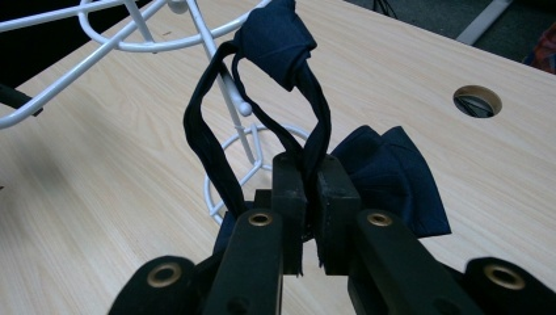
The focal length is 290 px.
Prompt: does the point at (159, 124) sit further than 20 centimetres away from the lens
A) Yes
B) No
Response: A

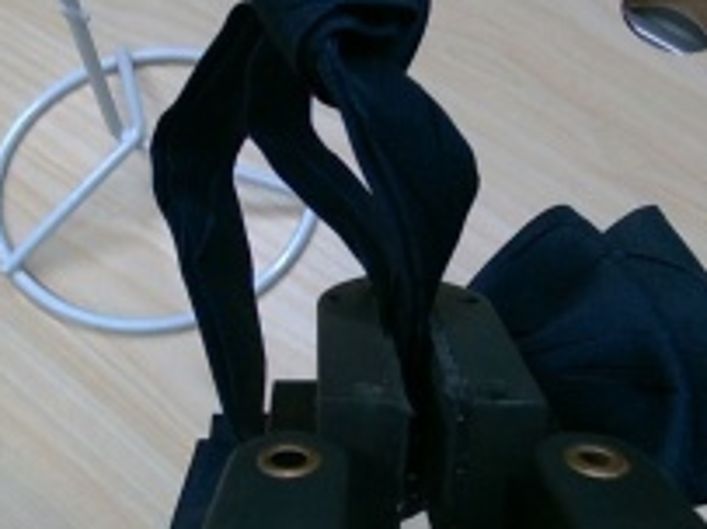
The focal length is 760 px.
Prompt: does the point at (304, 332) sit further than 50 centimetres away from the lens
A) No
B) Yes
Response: A

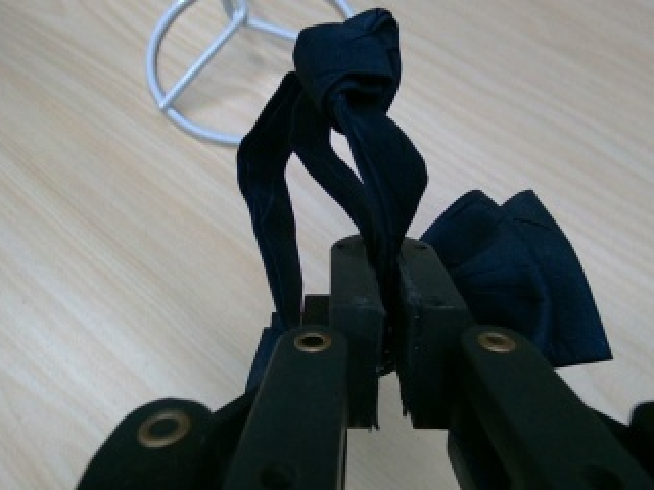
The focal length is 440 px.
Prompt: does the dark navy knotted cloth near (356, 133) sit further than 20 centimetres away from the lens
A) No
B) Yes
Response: A

